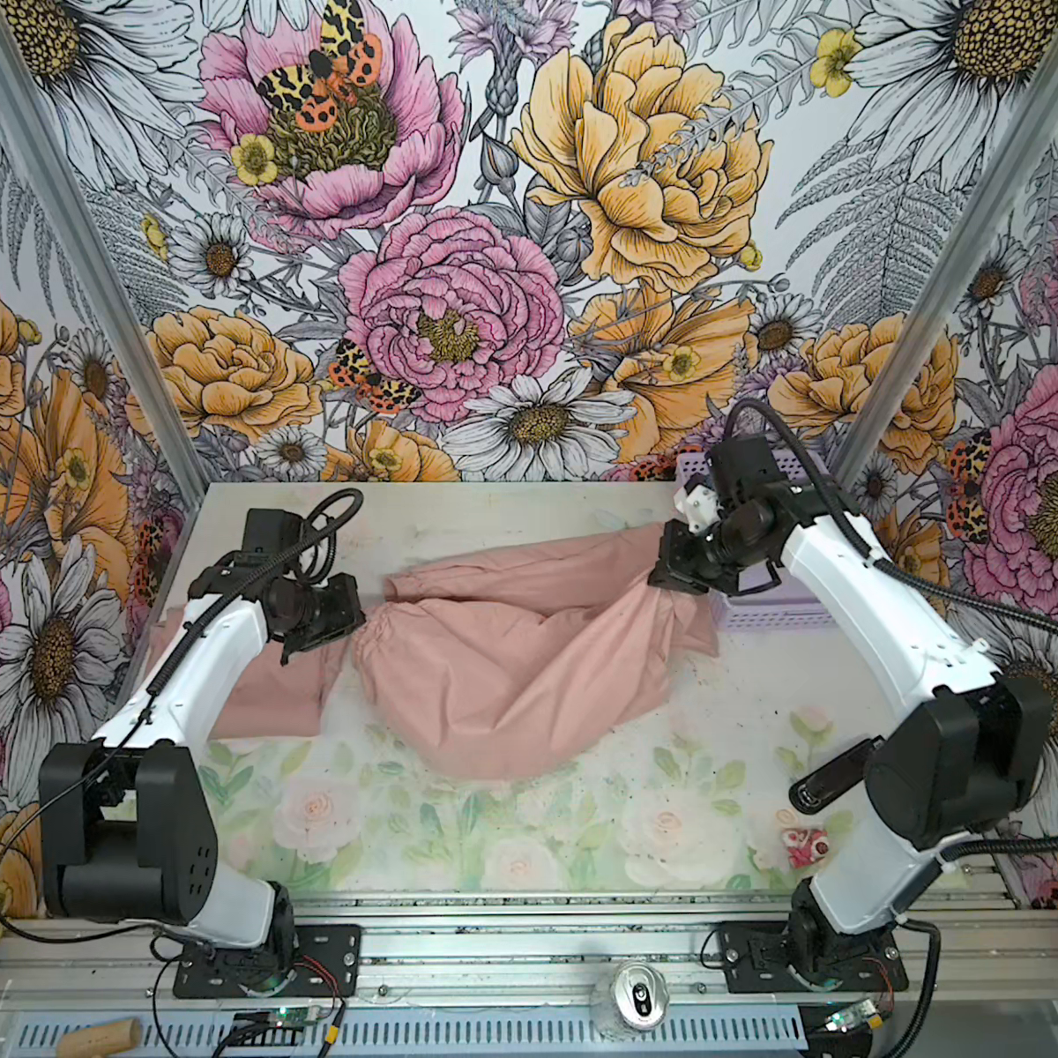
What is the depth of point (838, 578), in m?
0.55
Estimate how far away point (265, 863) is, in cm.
82.8
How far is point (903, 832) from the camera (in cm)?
49.8
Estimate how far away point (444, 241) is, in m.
0.93
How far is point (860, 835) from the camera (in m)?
0.59
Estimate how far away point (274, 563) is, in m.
0.69
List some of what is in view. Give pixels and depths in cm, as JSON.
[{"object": "small pink red toy", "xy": [804, 848], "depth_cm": 79.7}, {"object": "black remote-like device", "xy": [807, 795], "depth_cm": 87.0}]
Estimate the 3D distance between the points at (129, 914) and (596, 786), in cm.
59.0
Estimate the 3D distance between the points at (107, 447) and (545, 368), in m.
0.68
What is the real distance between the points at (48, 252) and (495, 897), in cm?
98.6
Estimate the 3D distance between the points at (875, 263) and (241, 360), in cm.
96.4
